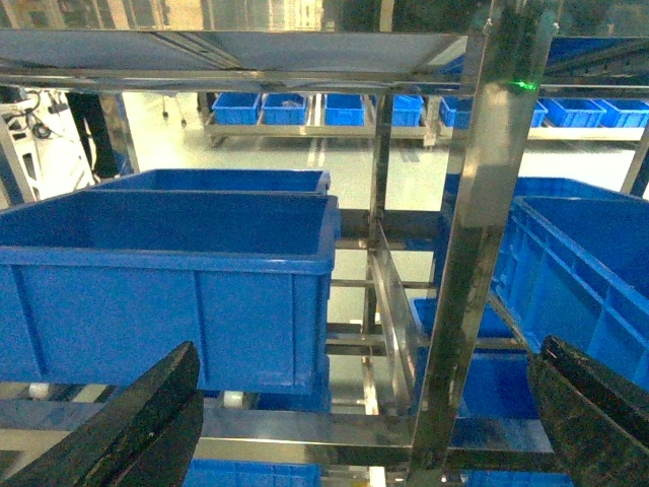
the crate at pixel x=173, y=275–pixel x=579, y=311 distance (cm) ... 43
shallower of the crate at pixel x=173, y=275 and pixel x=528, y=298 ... crate at pixel x=173, y=275
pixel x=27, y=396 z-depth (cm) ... 49
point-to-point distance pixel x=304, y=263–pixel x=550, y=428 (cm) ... 31
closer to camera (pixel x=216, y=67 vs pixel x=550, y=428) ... pixel x=550, y=428
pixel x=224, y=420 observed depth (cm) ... 45
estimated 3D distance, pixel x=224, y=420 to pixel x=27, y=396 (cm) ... 25
